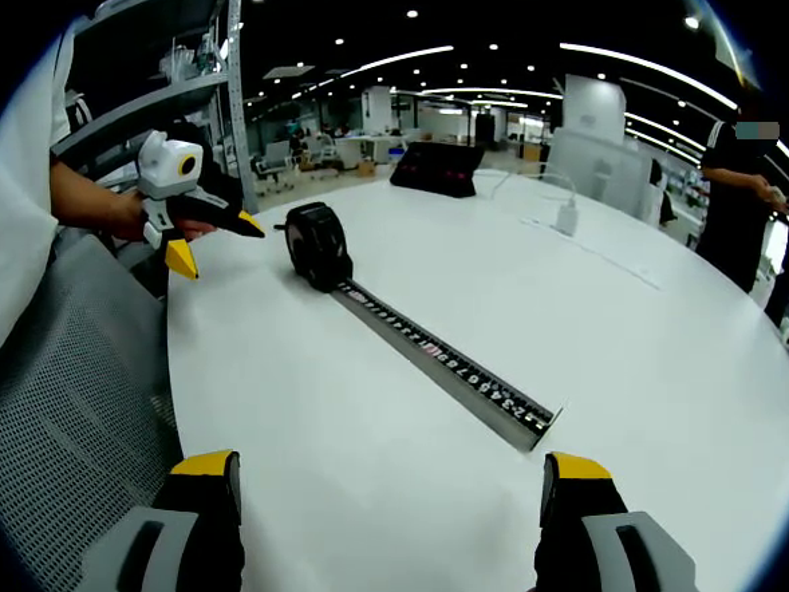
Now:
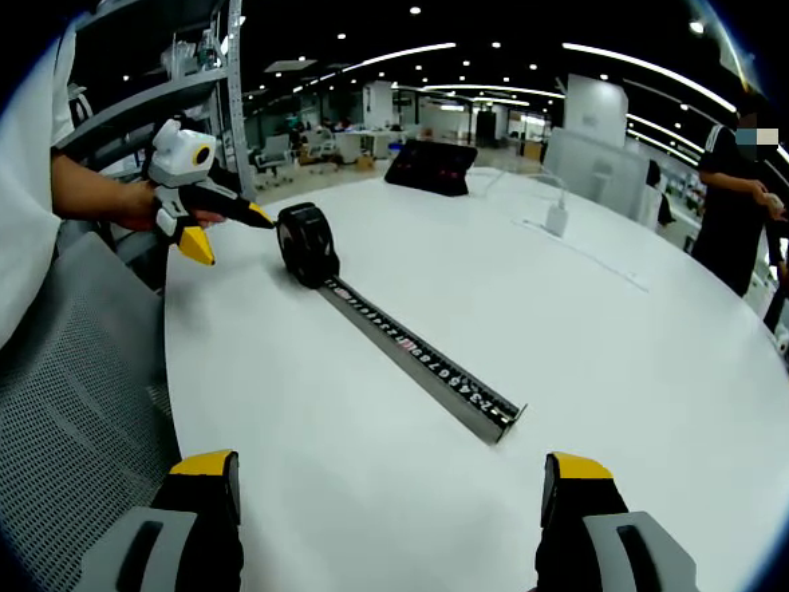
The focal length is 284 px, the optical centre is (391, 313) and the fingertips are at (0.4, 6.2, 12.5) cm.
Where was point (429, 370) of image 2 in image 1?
[456, 375]
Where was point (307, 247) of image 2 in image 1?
[319, 248]
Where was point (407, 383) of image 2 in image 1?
[430, 388]
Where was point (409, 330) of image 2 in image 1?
[432, 334]
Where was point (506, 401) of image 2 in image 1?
[539, 407]
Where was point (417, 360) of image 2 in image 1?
[443, 366]
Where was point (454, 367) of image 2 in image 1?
[484, 372]
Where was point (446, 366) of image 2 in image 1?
[475, 371]
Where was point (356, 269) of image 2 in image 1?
[369, 272]
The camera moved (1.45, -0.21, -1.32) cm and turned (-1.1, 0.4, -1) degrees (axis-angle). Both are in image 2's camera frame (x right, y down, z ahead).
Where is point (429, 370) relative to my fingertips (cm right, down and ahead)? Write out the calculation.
Match in image 1: (456, 375)
Lens distortion: small
With the camera's turn undone = (456, 375) rotated by (1.1, -0.4, 1) degrees = (453, 370)
Disparity in x = 453 - 429 = 24 px
Pixels from centre = 453 - 391 = 62 px
Depth = (focal length · move right - pixels from centre · move ahead) / disparity = (284 · 1.45 - 62 · (-1.32)) / 24 = (411.8 - (-81.84)) / 24 = 493.64 / 24 = 20.6 cm
Right of the camera = (x - centre x) · depth / focal length = (429 - 391) · 20.6 / 284 = 2.8 cm
Down from the camera = (y - centre y) · depth / focal length = (370 - 313) · 20.6 / 284 = 4.1 cm
Offset = (right, down, depth) - fingertips = (2.8, 4.1, 20.6) - (0.4, 6.2, 12.5) = (2.4, -2.1, 8.1) cm
Would closing now pinch that exact spot? no
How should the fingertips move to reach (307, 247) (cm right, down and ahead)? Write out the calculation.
Match in image 1: (319, 248)
Lens distortion: too large to triangulate
Depth by eye ≈ 28.9 cm
Right of the camera ≈ -9.0 cm
Down from the camera ≈ -7.1 cm
Offset = (right, down, depth) - fingertips = (-9.0, -7.1, 28.9) - (0.4, 6.2, 12.5) = (-9.4, -13.3, 16.4) cm
Would closing now pinch that exact spot? no
